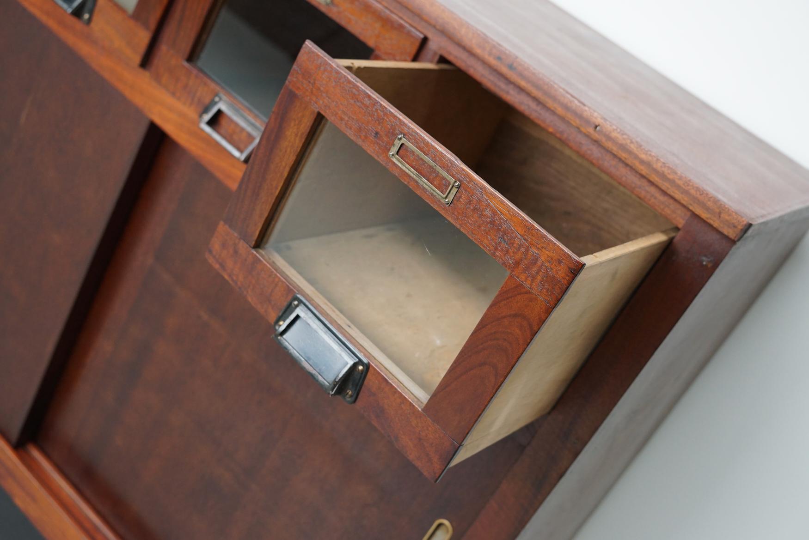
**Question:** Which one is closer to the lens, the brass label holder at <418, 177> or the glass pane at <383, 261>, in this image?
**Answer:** The brass label holder

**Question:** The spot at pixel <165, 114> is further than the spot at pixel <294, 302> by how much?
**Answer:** 9.3 in

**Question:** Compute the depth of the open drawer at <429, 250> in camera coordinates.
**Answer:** 39.3 in

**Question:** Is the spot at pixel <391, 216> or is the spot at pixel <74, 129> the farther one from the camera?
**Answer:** The spot at pixel <74, 129>

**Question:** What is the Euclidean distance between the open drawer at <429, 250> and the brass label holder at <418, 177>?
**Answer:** 5.0 in

